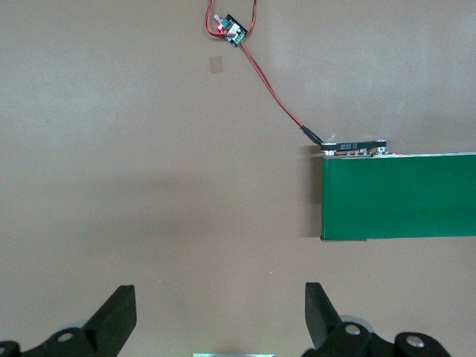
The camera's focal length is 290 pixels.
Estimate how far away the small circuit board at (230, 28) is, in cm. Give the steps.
Physical size ~ 5.2 cm
Edges: (221, 19), (242, 40)
Size in pixels = sqrt((242 - 221)**2 + (40 - 19)**2) = 30 px
Depth = focal length * physical size / size in pixels = 290 * 5.2 / 30 = 50.3 cm
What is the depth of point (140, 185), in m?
0.600
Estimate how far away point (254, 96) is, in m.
0.553
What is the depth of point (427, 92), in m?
0.535
